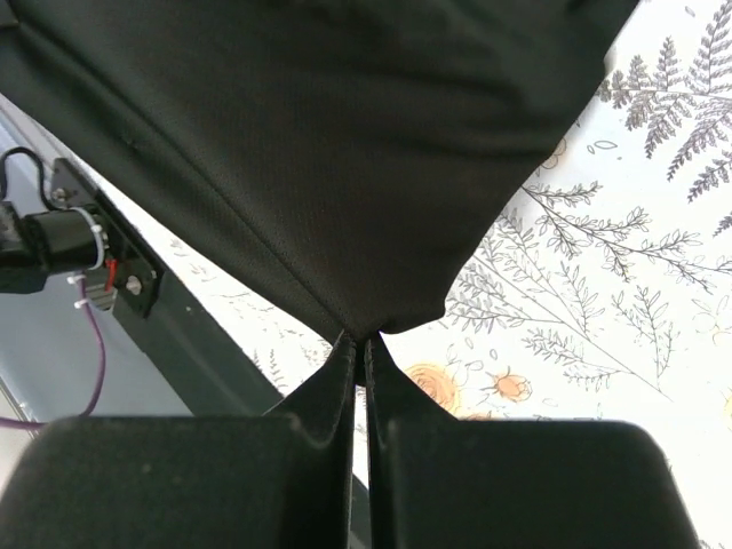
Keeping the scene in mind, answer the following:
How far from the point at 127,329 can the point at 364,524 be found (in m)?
0.50

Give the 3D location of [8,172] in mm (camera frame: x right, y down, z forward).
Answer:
(-450, -135, 559)

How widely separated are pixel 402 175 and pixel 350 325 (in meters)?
0.07

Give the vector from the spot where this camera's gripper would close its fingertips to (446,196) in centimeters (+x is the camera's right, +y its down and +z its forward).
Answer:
(3.5, -5.4, 4.0)

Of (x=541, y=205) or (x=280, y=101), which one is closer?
(x=280, y=101)

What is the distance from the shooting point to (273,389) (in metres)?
0.38

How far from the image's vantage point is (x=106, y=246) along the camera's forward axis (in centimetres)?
45.6

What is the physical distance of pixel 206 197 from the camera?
166 millimetres

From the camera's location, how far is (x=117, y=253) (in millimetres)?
456

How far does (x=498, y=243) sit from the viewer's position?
24.3cm

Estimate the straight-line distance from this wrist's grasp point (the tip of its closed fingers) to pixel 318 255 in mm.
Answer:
31

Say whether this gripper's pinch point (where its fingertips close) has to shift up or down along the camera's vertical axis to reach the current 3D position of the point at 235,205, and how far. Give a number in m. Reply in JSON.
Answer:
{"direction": "up", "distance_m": 0.046}

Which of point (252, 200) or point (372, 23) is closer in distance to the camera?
point (252, 200)

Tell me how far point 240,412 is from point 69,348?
33.3 cm

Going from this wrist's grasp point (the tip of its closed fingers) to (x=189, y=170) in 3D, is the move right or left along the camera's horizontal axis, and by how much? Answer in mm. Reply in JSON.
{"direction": "left", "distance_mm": 65}

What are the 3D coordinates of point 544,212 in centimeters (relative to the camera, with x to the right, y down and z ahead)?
(9.0, -3.4, 22.6)

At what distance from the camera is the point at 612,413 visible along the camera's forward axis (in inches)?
9.09

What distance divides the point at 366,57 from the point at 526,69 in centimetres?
7.2

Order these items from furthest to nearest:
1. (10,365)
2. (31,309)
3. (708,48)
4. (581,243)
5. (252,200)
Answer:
1. (10,365)
2. (31,309)
3. (581,243)
4. (708,48)
5. (252,200)

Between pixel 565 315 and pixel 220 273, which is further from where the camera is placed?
pixel 220 273

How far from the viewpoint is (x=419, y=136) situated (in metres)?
0.19

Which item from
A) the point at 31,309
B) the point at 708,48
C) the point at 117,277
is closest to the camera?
the point at 708,48

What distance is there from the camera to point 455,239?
0.19m

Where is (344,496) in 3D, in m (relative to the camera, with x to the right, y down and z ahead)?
(-0.003, 0.027, 0.055)

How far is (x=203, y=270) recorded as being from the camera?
0.39m

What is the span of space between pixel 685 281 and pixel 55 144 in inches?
22.87

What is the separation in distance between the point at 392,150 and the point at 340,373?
0.12 meters
